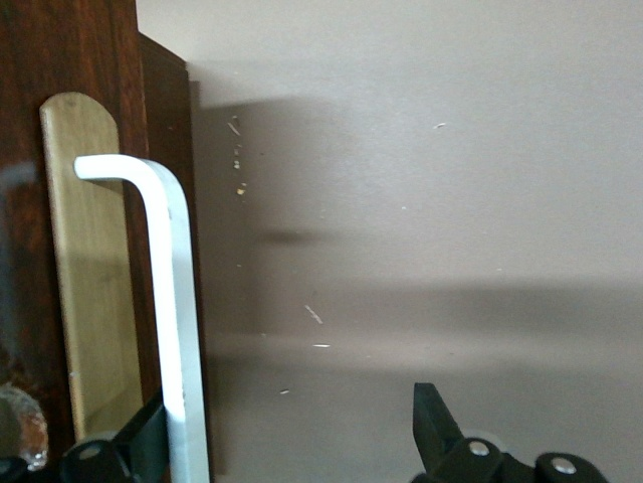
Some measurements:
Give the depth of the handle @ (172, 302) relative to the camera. The depth of the handle @ (172, 302) is 4.8 inches.
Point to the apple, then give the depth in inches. I can't answer that: there isn't an apple in the photo.
